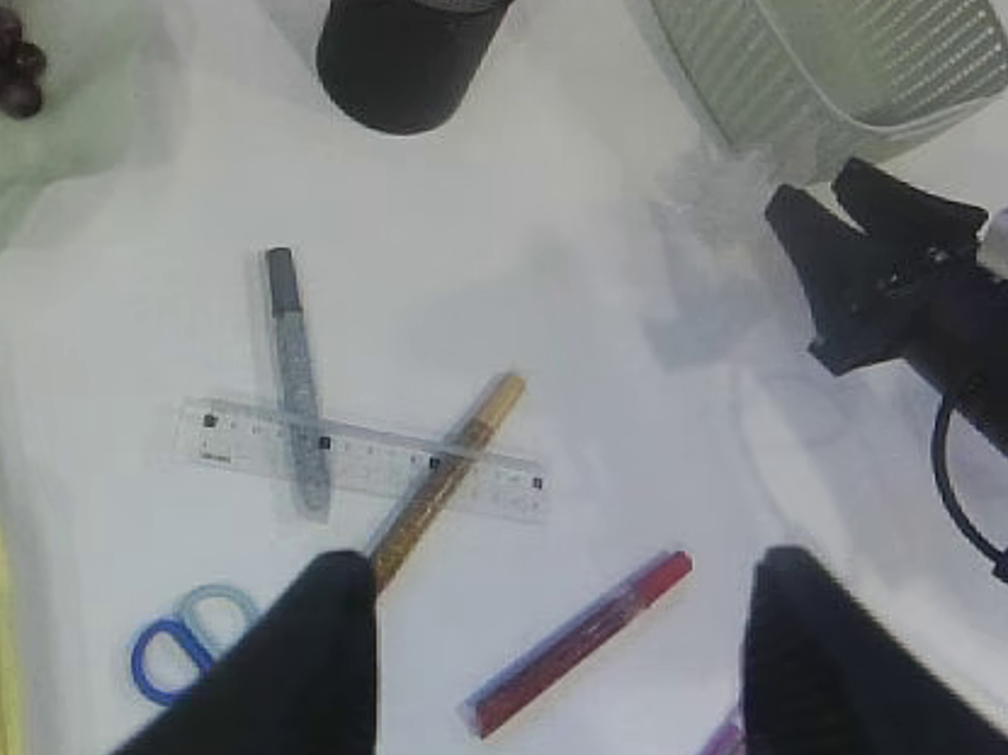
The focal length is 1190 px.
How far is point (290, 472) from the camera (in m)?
0.53
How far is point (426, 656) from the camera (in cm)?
51.9
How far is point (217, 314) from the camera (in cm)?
54.7
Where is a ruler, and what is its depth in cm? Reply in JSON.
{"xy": [227, 435], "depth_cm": 51.5}
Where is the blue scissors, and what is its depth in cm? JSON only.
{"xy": [188, 629], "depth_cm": 48.7}
